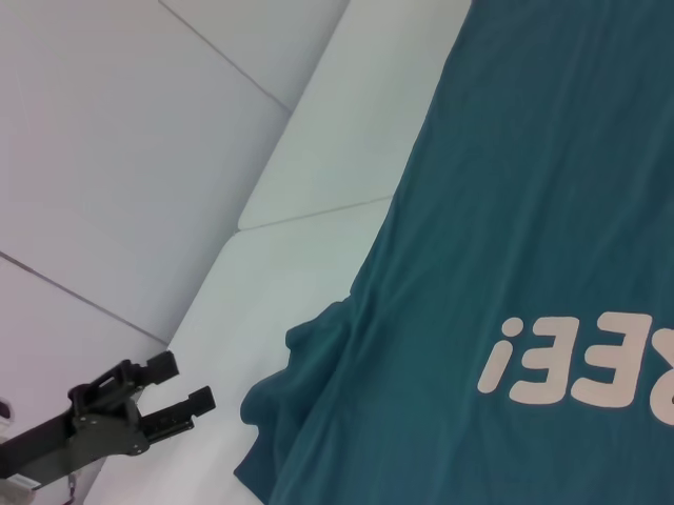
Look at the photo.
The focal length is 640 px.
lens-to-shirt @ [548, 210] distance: 0.430 m
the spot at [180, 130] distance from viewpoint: 0.855 m
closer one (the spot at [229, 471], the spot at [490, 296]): The spot at [490, 296]
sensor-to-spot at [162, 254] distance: 0.846 m
